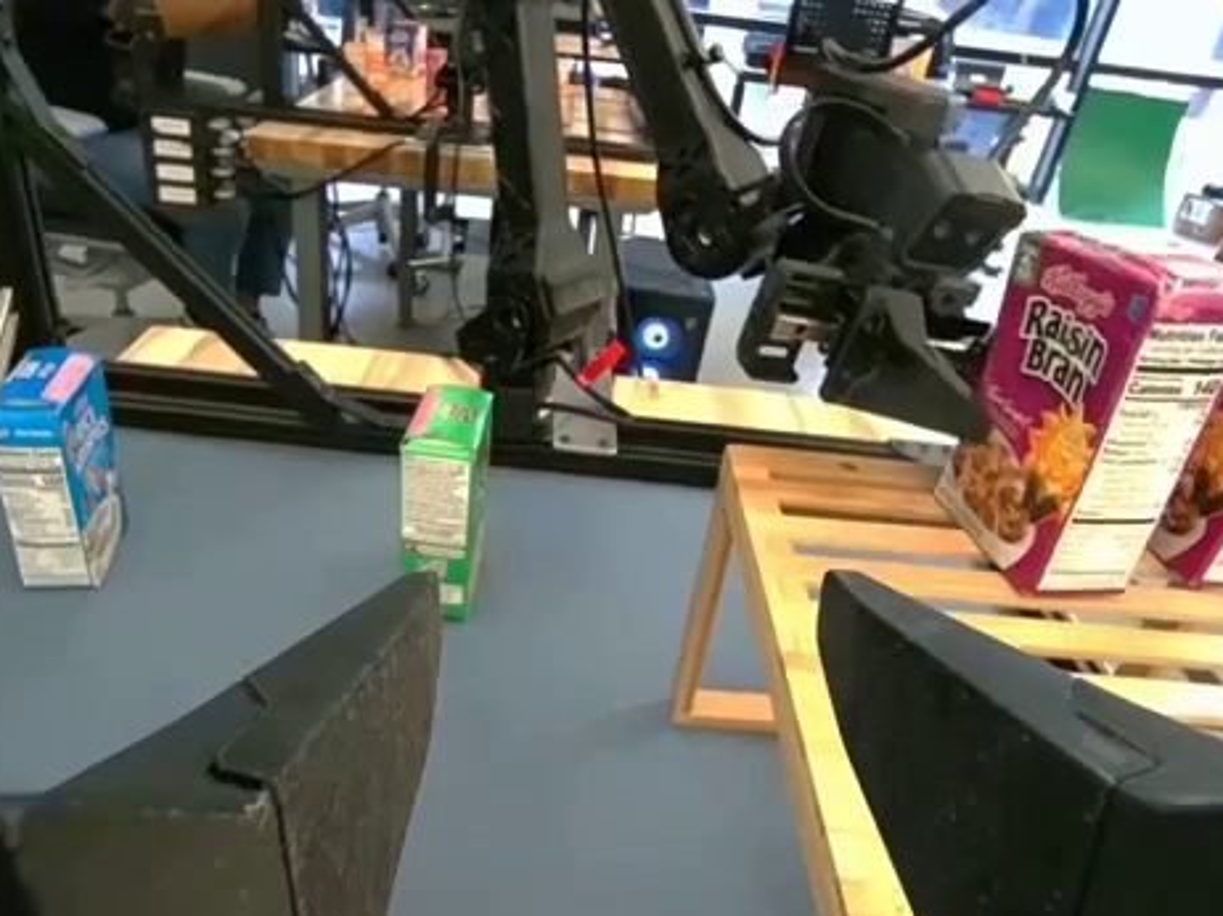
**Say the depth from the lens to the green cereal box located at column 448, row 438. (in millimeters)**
Close to 457 mm.

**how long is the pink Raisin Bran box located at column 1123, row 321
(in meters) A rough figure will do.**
It comes to about 0.12 m.

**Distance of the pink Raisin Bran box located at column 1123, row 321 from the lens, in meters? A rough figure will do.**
The pink Raisin Bran box located at column 1123, row 321 sits about 0.27 m away.

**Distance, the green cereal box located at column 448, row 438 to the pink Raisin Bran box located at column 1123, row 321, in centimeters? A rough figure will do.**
It's about 31 cm.

